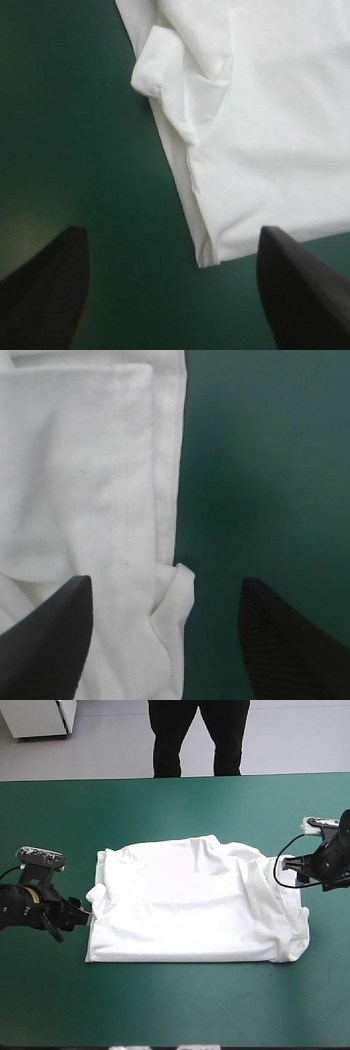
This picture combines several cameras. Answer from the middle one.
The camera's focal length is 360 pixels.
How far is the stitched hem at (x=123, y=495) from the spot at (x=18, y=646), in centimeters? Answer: 12.0 cm
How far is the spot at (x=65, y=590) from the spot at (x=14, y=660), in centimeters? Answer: 3.4 cm
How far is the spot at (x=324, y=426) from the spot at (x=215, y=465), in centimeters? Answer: 5.7 cm
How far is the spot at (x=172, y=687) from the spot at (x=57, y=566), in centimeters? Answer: 10.2 cm
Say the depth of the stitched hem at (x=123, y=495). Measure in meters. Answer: 0.190 m
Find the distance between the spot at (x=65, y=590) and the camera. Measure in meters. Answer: 0.105 m
